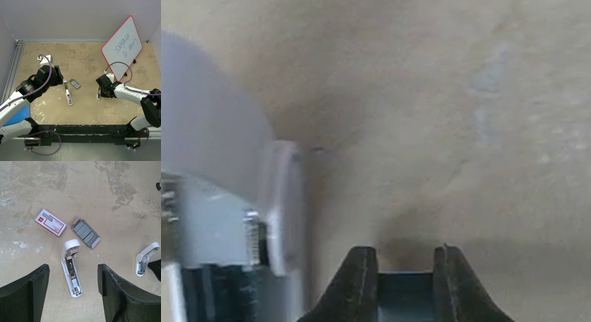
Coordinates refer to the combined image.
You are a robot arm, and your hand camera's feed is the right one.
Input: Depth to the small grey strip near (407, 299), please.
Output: 14.6 centimetres
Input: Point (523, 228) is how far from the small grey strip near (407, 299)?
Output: 3.0 centimetres
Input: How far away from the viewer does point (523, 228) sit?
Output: 15.4 centimetres
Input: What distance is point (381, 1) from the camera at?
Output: 14.0 centimetres
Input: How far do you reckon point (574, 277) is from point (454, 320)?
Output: 6.6 centimetres
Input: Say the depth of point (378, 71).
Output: 14.5 centimetres
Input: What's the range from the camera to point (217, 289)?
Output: 14.1 centimetres
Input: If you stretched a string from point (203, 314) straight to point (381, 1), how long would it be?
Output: 7.0 centimetres
